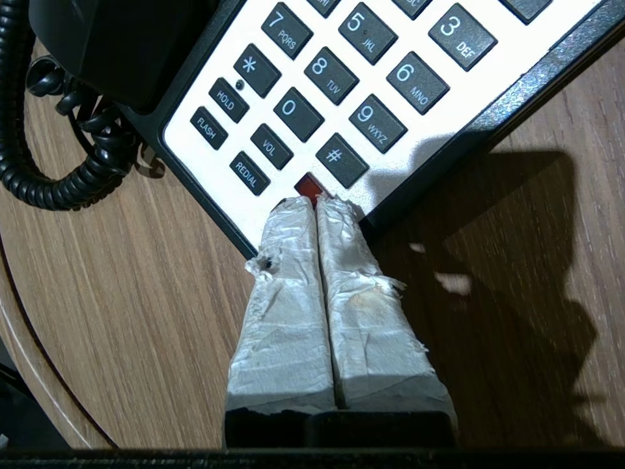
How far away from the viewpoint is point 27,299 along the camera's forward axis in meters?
0.237

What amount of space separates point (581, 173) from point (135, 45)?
0.156 metres

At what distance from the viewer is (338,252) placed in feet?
0.340

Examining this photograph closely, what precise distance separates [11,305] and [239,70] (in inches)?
8.18

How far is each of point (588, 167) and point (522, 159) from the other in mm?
20

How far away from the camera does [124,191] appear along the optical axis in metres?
0.201

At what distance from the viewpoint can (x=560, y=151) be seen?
0.146 metres

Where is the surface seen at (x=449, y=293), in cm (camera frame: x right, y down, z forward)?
(5.2, 2.3, 16.4)

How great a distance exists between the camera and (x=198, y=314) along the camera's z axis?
19.9 centimetres

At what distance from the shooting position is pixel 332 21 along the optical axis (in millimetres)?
127

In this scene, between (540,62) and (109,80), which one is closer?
(540,62)

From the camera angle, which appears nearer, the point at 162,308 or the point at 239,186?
the point at 239,186

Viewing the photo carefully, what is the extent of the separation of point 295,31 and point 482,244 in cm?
9.8

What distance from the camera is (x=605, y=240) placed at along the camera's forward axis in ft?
0.479

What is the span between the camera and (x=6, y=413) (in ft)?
1.314

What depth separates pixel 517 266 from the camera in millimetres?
155

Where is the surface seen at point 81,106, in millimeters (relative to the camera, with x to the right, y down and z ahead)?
(-95, -52, 163)

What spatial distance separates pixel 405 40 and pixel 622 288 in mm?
109

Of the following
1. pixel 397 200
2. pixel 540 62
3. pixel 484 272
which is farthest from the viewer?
pixel 484 272

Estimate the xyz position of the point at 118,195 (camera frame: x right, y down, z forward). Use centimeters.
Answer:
(-9.8, -2.0, 20.2)

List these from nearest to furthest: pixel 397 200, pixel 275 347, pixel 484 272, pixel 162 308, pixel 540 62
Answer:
pixel 275 347, pixel 540 62, pixel 397 200, pixel 484 272, pixel 162 308

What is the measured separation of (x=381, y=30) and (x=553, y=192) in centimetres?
8.0

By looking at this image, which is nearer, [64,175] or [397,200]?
[397,200]
